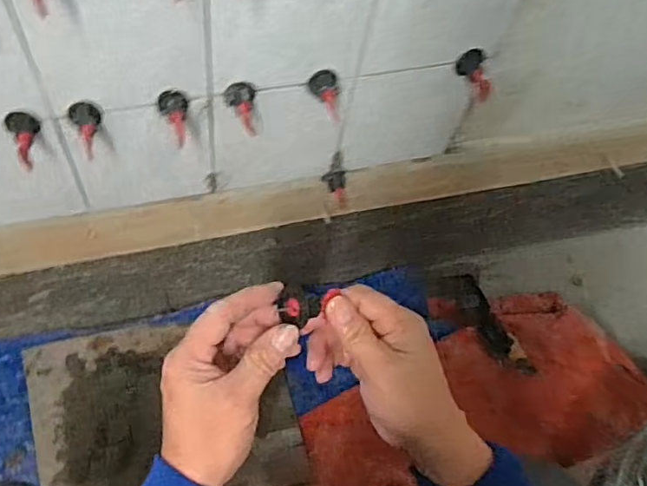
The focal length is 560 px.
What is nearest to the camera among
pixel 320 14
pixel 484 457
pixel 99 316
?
pixel 484 457

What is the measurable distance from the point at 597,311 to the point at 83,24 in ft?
4.016

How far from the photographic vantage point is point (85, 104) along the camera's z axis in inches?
20.71

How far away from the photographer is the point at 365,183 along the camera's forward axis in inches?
29.81

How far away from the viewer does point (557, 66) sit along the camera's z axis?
0.728 meters

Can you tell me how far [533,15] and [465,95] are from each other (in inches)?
3.99

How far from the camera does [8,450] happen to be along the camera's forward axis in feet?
2.728

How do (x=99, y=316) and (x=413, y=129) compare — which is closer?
(x=413, y=129)

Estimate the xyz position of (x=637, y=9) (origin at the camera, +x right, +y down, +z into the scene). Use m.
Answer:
(0.331, -0.244, 0.686)

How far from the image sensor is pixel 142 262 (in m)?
0.816

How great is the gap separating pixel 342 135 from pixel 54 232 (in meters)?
0.371

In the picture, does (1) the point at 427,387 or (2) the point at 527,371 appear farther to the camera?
(2) the point at 527,371

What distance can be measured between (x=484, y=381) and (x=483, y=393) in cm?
2.2

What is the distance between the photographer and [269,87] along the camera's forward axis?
1.911ft

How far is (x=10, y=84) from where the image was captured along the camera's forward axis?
0.487 meters

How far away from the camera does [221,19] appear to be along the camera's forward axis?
1.648 feet

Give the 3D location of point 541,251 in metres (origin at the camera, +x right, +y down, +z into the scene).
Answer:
(0.427, 0.025, 1.180)

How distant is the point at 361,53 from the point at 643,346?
100.7cm

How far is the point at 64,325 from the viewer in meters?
0.886

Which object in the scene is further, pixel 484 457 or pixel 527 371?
pixel 527 371

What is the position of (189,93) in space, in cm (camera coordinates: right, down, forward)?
(-13.3, -14.3, 56.1)

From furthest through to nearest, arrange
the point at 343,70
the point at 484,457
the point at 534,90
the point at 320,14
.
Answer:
1. the point at 534,90
2. the point at 343,70
3. the point at 320,14
4. the point at 484,457

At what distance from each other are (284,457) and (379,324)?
558 millimetres
